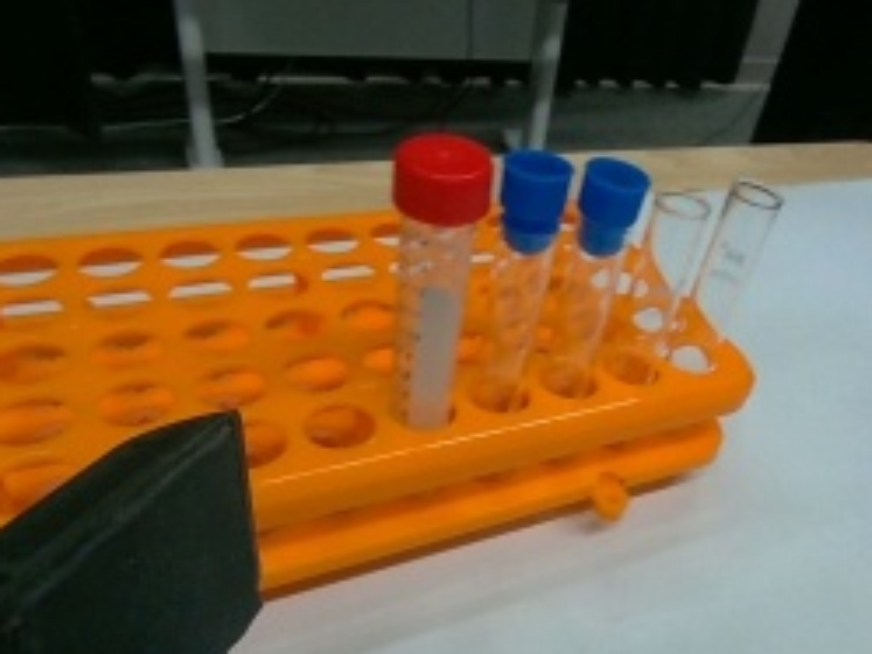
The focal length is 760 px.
### Which way, left or right, is the wrong direction to pan the camera to centre the orange rack at pixel (15, 351)?
Right

### Which way, right or left, should the orange rack at pixel (15, 351) be pushed, as seen from the camera, to bring it to the middle of the picture?
Right

